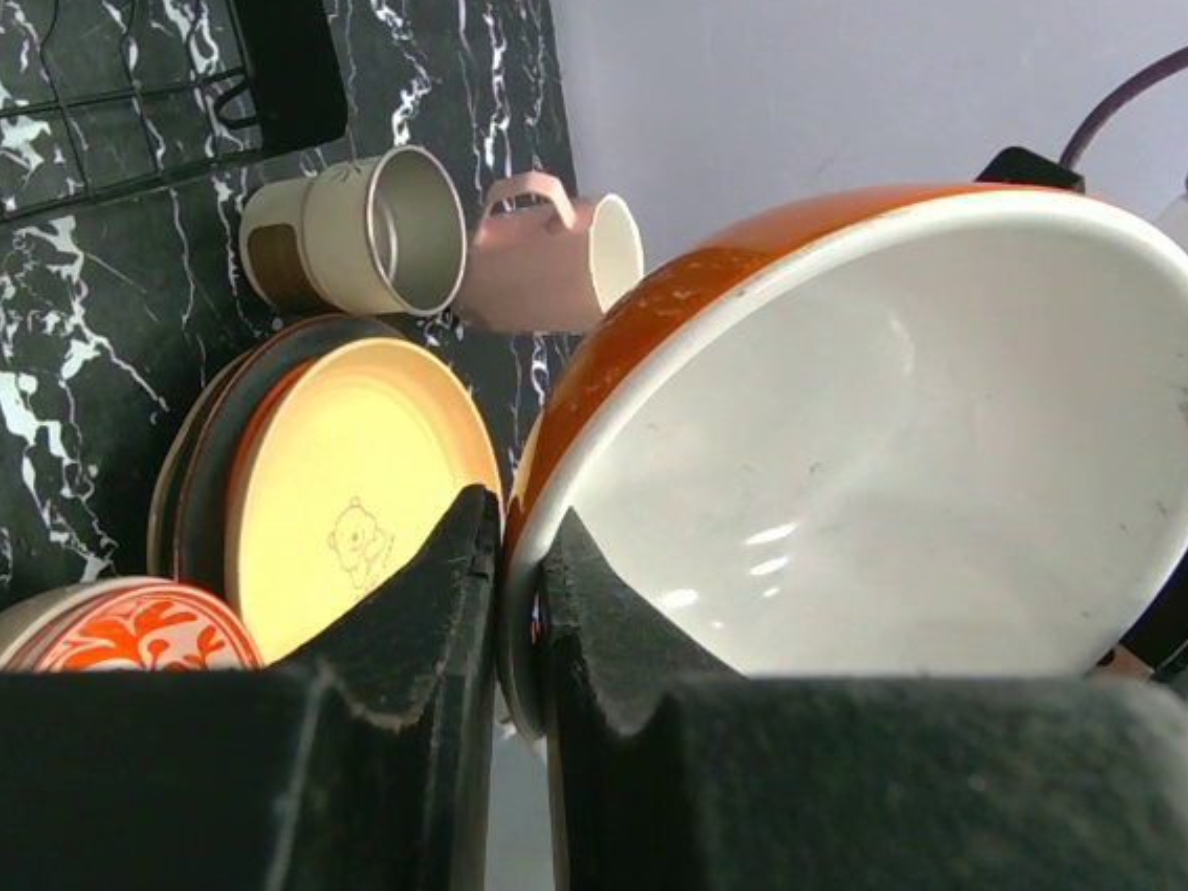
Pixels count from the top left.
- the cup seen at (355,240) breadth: 7 centimetres
